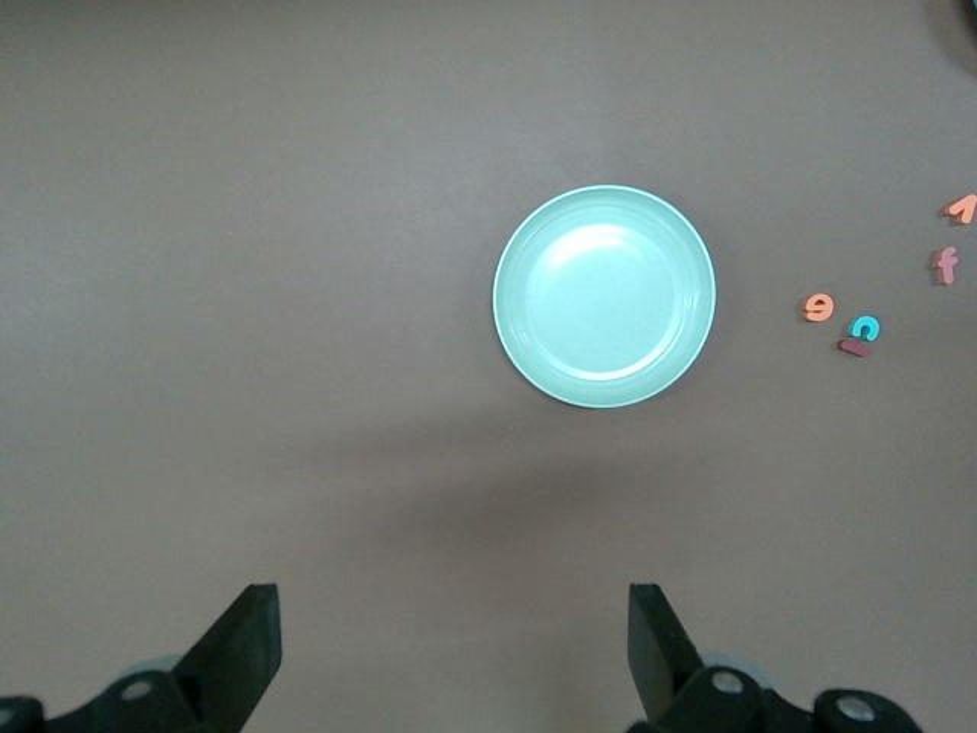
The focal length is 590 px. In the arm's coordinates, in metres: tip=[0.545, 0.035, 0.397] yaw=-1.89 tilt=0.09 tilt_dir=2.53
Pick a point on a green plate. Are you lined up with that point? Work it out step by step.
Green plate: at (603, 298)
Spot straight below the gripper: (493, 365)
Offset right in the image ≈ 0.103 m
Offset up in the image ≈ 0.061 m
Image right, in the arm's axes = (cos(yaw), sin(yaw)) = (cos(-1.89), sin(-1.89)) = (-0.314, -0.949)
Image up, in the arm's axes = (-sin(yaw), cos(yaw)) = (0.949, -0.314)
Move = offset right · image right + offset up · image up = 0.103 · (-0.314, -0.949) + 0.061 · (0.949, -0.314) = (0.026, -0.117) m
Goal = tip + move = (0.545, 0.035) + (0.026, -0.117) = (0.571, -0.082) m
Length of the move = √(0.026² + (-0.117)²) = 0.120 m
Lined up (within 0.02 m)? 0.120 ≥ 0.02, so no
